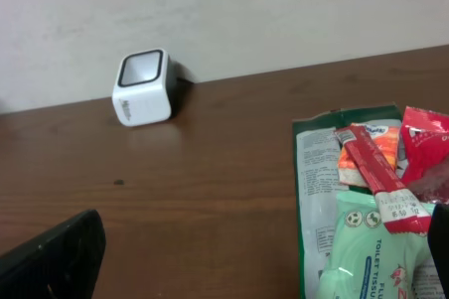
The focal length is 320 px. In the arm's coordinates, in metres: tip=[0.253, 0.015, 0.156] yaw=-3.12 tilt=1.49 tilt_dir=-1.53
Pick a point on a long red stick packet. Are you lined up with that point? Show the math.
Long red stick packet: at (406, 218)
Where the gripper would land if lowered vertically: below the image
Offset right in the image ~ 0.077 m
Offset up in the image ~ 0.087 m
Image right, in the arm's axes = (cos(yaw), sin(yaw)) = (cos(-3.12), sin(-3.12)) = (-1.000, -0.022)
Image up, in the arm's axes = (-sin(yaw), cos(yaw)) = (0.022, -1.000)
Move = offset right * image right + offset up * image up = 0.077 * (-1.000, -0.022) + 0.087 * (0.022, -1.000) = (-0.075, -0.089) m
New position = tip + move = (0.253, 0.015) + (-0.075, -0.089) = (0.178, -0.074) m
Length of the move = sqrt((-0.075)**2 + (-0.089)**2) = 0.116 m
Lined up (within 0.02 m)? 0.116 >= 0.02, so no
